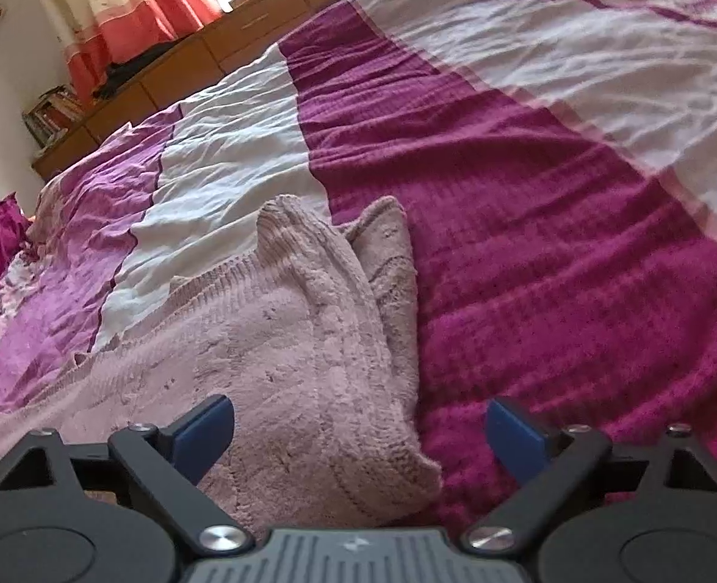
the depth at pixel 230,138?
Answer:
It's about 672 millimetres away.
depth check: pixel 53,560 beyond pixel 145,364? Answer yes or no.
Answer:
no
Along the viewing direction, how far away is pixel 137,21?
Answer:
About 1983 millimetres from the camera.
Using depth, how far is pixel 230,138 from pixel 53,560?
Answer:
roughly 706 millimetres
Tell me if pixel 451,276 is nearer to the camera than 97 millimetres. Answer yes or no.
Answer:
no
